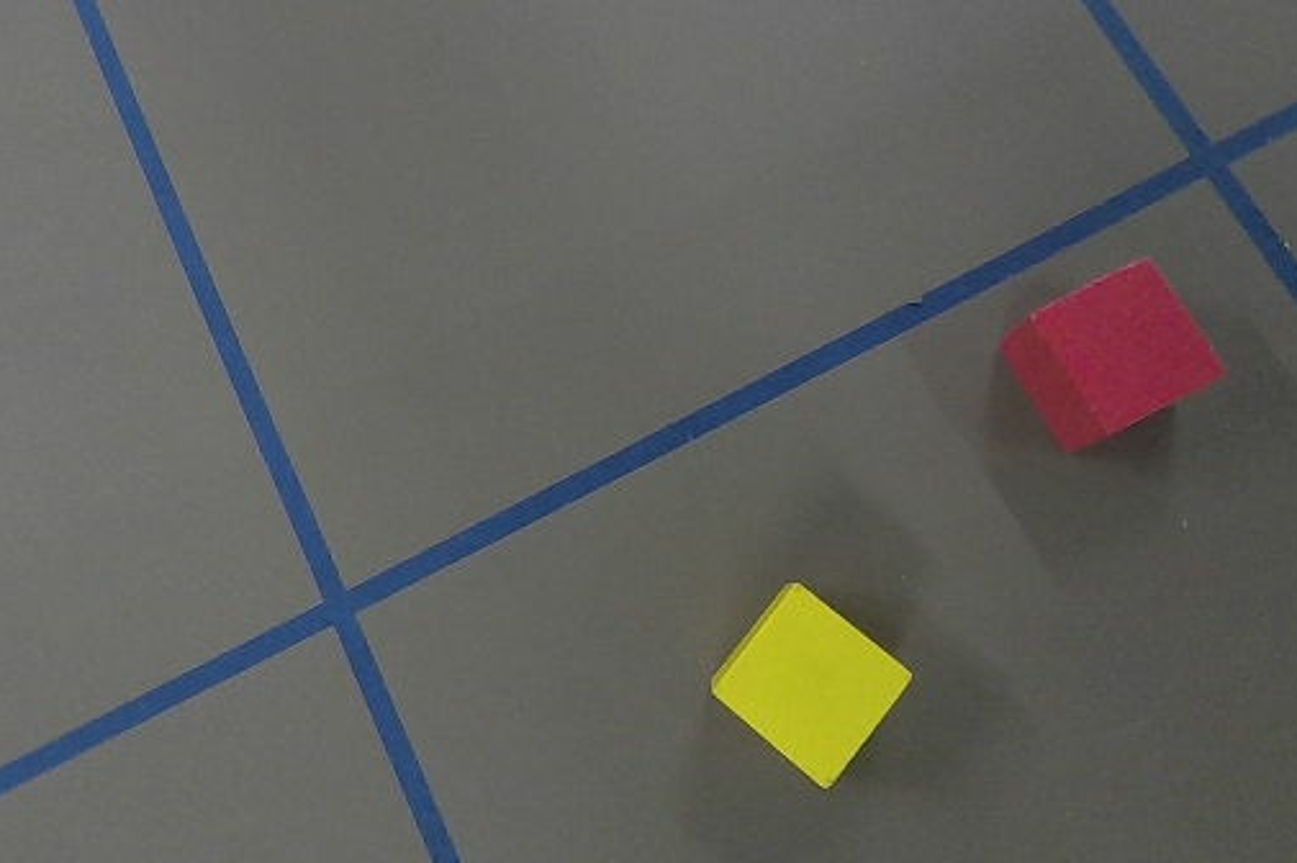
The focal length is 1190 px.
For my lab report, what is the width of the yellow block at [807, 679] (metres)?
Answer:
0.052 m
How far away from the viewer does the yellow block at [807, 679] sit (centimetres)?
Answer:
41.3 cm
